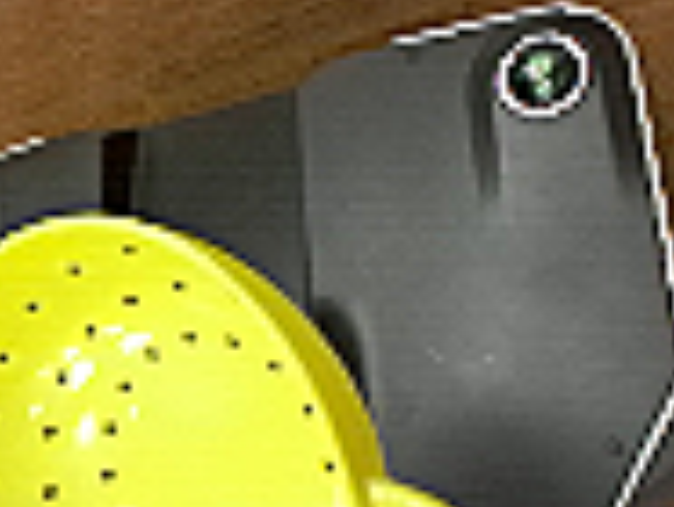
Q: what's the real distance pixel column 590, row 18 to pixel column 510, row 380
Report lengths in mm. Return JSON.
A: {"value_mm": 243}
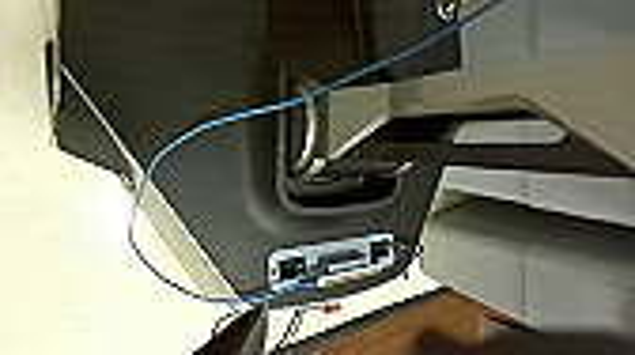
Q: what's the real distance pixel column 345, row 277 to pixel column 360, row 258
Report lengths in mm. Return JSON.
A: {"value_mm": 57}
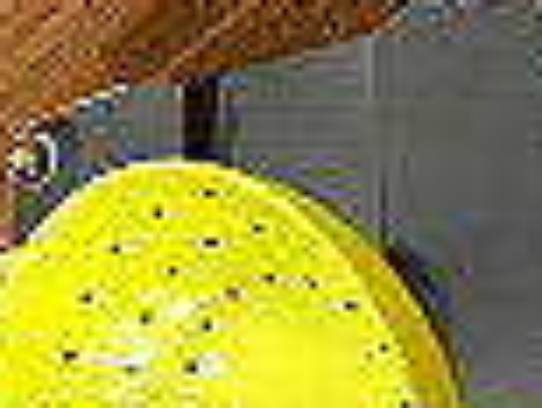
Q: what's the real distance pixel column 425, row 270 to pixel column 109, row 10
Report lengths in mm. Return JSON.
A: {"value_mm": 789}
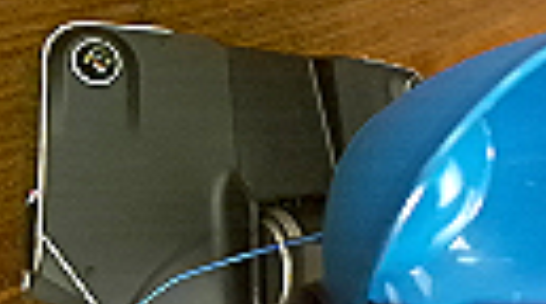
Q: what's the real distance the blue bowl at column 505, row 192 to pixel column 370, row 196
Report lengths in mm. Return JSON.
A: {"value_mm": 73}
